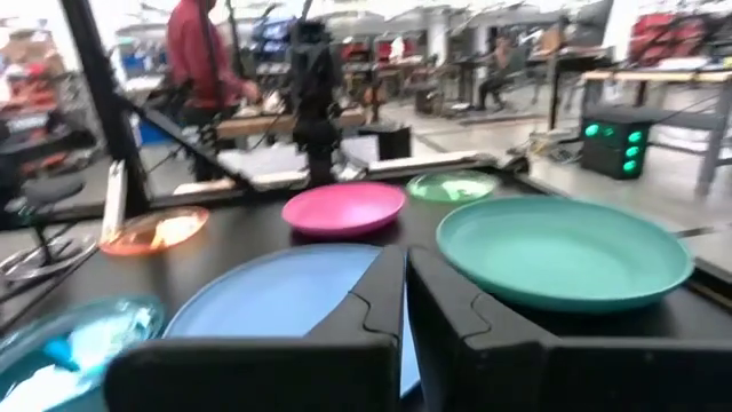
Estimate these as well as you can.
Q: Does the spot at [325, 149] appear deeper in the image than the spot at [450, 93]? (yes/no)
A: no
Q: Depth of the blue plate at pixel [286, 300] from the viewer?
A: approx. 0.407m
Q: Nearer to camera: the spot at [534, 115], or the spot at [371, 298]?
A: the spot at [371, 298]
Q: Taking depth into account, what's the distance between the spot at [371, 298] and the blue plate at pixel [286, 300]?
A: approx. 0.357m
Q: Say the depth of the spot at [438, 350].
A: approx. 0.077m
Q: Give the depth of the spot at [366, 307] relative to the camera.
A: approx. 0.068m
Q: What's the distance to the spot at [690, 123] from the camera position?
A: approx. 2.906m
